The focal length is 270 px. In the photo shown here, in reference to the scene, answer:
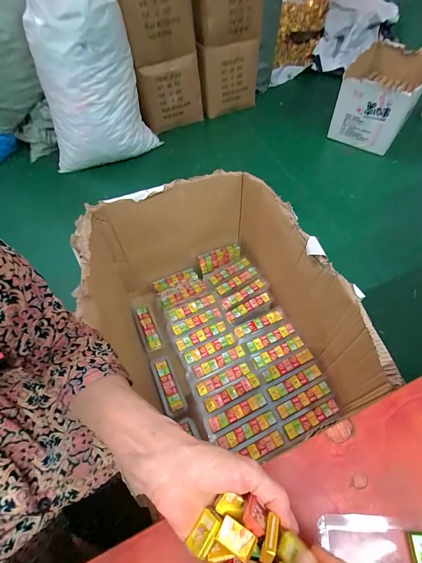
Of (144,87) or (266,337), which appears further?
(144,87)

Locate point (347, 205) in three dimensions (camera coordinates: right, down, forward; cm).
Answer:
(83.2, -44.0, 160.7)

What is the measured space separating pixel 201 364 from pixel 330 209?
1.46 meters

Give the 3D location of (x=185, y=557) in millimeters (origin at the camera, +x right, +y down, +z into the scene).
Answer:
(-21, 236, 203)

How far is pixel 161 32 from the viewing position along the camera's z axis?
1328mm

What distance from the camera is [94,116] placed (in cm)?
142.9

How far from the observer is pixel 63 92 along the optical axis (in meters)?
1.37

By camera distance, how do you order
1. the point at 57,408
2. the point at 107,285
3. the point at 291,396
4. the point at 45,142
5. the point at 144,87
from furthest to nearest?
the point at 45,142
the point at 144,87
the point at 107,285
the point at 291,396
the point at 57,408

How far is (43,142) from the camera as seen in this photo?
5.746 ft

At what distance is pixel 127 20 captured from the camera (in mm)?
1291

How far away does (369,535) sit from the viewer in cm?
19.4

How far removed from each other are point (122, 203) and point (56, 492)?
480 millimetres

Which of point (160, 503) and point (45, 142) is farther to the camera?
point (45, 142)

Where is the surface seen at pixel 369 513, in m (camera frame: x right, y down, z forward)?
(0.142, 0.209, 0.204)

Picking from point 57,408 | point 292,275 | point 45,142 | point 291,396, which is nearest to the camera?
point 57,408

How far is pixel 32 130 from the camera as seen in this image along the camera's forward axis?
170.5 cm

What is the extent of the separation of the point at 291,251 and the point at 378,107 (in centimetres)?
163.2

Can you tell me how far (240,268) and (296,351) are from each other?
0.27 metres

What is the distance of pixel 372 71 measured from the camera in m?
1.95

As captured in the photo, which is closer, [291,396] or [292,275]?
[291,396]

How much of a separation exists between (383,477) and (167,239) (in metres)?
0.59

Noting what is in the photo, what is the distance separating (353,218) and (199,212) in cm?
131.7

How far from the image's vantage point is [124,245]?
2.057 ft
